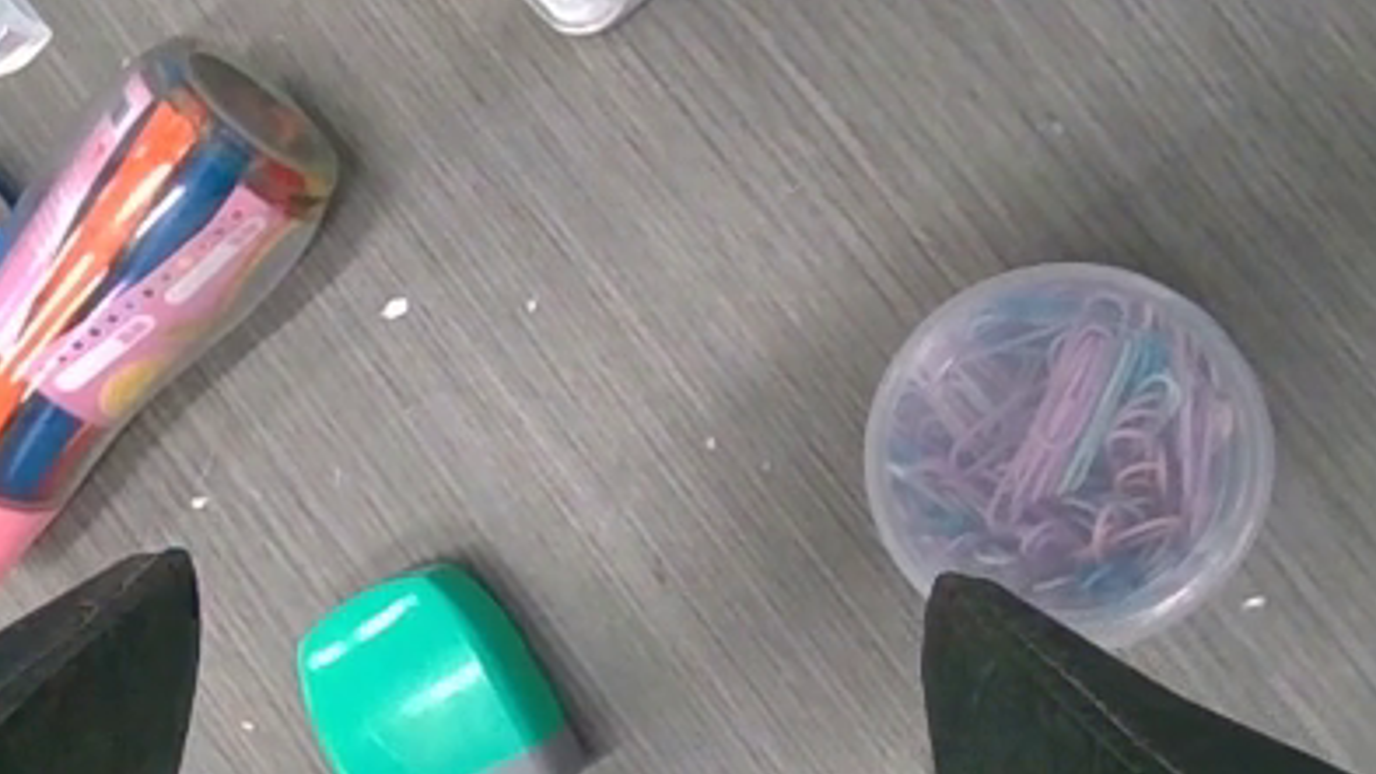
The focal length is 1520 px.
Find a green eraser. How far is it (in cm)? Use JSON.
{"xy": [432, 702], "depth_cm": 29.4}
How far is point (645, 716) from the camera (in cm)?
30.6
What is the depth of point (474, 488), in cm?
31.1
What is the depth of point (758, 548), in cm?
29.7
